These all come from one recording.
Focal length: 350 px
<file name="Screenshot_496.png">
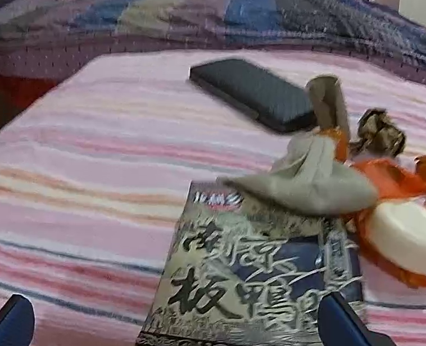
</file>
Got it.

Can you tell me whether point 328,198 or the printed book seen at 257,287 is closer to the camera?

It's the printed book seen at 257,287.

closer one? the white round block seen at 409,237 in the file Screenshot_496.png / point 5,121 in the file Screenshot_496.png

The white round block seen at 409,237 in the file Screenshot_496.png is closest.

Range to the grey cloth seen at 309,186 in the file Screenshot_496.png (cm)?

17.7 cm.

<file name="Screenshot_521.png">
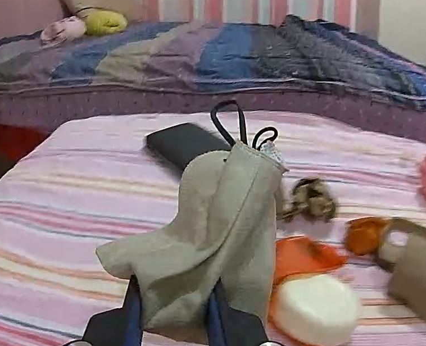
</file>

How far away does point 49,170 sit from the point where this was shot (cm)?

It's 38.2 cm away.

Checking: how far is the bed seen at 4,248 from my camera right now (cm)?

26.0 cm or so.

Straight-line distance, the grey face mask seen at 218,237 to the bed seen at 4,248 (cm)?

About 23.3 cm apart.

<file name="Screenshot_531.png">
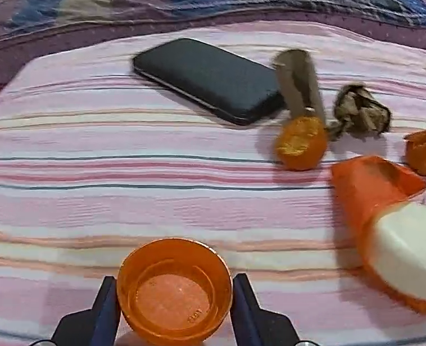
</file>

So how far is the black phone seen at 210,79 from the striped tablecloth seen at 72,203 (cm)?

I get 16.3 cm.

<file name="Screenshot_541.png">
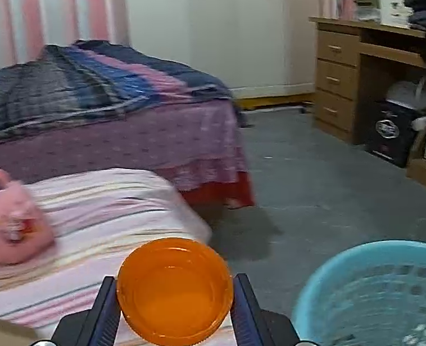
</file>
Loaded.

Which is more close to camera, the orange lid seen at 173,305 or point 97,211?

Pretty sure it's the orange lid seen at 173,305.

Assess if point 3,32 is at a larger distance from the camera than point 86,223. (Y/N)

Y

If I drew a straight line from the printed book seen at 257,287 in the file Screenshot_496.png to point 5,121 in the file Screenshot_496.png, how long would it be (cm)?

Estimated: 130.6 cm.

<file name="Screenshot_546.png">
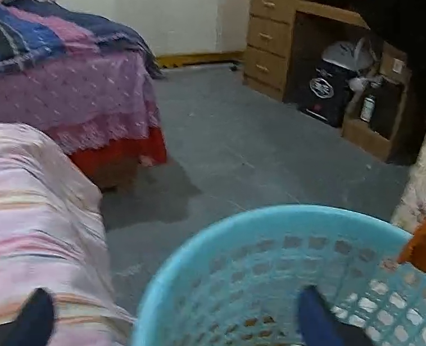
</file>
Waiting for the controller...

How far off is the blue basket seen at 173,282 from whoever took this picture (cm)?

I'd say 20.0 cm.

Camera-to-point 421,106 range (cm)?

The camera is 136.5 cm from point 421,106.

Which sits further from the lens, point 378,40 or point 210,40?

The farther one is point 210,40.

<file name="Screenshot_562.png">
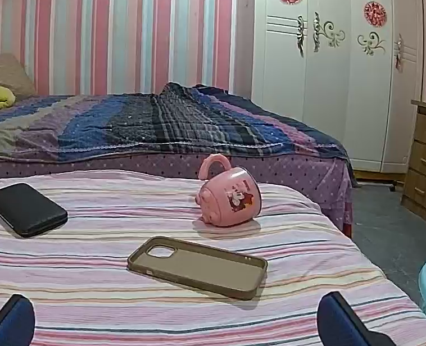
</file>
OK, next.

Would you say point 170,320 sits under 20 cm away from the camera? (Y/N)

N

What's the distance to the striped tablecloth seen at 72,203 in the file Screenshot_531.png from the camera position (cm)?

Close to 19.5 cm.

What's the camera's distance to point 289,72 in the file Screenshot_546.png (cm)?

The camera is 190.6 cm from point 289,72 in the file Screenshot_546.png.

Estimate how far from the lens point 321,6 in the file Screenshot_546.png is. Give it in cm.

The camera is 154.6 cm from point 321,6 in the file Screenshot_546.png.

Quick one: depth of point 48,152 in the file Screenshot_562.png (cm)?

Close to 98.8 cm.

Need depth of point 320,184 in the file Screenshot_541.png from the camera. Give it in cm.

I'd say 156.8 cm.

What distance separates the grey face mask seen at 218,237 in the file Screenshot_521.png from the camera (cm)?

Approximately 12.3 cm.

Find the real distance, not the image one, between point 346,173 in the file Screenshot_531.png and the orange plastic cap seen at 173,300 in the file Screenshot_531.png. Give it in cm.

Straight line: 12.4 cm.

